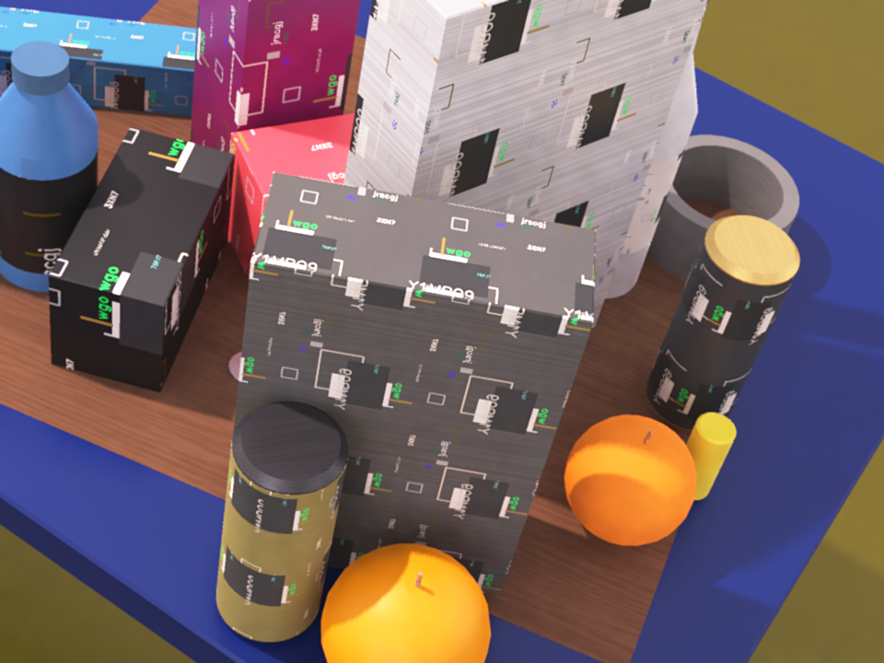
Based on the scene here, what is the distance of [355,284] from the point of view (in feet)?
2.201

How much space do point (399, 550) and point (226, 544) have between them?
8.3cm

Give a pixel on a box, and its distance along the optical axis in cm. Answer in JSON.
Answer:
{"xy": [141, 260], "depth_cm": 85.2}

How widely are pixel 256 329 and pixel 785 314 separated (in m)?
0.439

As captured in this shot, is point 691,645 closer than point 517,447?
No

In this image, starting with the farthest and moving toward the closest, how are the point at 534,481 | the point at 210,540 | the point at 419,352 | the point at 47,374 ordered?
the point at 47,374
the point at 210,540
the point at 534,481
the point at 419,352

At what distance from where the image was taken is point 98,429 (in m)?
0.862

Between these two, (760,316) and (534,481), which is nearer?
(534,481)

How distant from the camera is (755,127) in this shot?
1.141 m

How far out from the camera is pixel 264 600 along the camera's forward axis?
2.485ft

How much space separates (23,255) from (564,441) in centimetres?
33.1

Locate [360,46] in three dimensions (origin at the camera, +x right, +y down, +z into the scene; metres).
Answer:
(-0.059, -0.205, 1.130)

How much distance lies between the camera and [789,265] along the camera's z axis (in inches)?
33.19

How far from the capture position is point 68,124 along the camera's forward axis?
2.790 ft

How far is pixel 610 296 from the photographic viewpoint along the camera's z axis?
995 mm

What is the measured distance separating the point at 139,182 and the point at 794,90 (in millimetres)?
1735

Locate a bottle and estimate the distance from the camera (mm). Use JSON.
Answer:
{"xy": [42, 163], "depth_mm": 850}

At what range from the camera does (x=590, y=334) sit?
972mm

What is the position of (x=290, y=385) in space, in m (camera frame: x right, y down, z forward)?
(-0.070, 0.025, 0.722)
